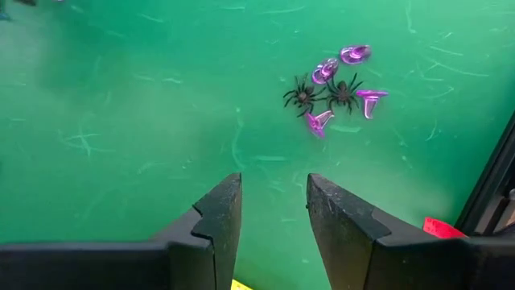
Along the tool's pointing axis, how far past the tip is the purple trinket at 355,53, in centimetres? roughly 12.1 cm
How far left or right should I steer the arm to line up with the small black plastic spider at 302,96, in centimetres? 2.7 cm to the right
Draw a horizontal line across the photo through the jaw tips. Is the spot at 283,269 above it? no
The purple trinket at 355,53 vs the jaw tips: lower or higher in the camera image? higher
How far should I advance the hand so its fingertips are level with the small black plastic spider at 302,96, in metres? roughly 0.113 m
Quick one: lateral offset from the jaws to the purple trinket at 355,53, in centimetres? 6.7 cm to the right
